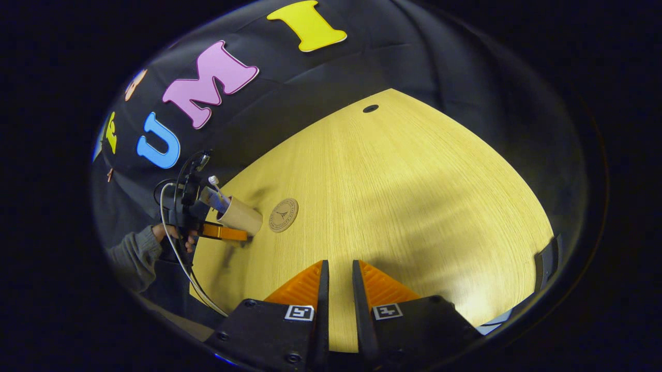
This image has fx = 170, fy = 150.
| the surface at column 310, row 254 ↔ the surface at column 343, row 181 distance (centimetres) | 15.5 |
| further back: the surface at column 261, row 244 or the surface at column 210, row 172 | surface at column 210, row 172 |
| depth to the surface at column 325, row 71 (centimetres) | 41.4 |
| spatial distance the surface at column 261, row 244 to the surface at column 279, row 185 (centimetres) | 18.5 |
| further back: the surface at column 279, row 185 or the surface at column 343, row 181 | surface at column 279, row 185 |
| the surface at column 310, row 254 camera range (centimetres) | 23.8 |
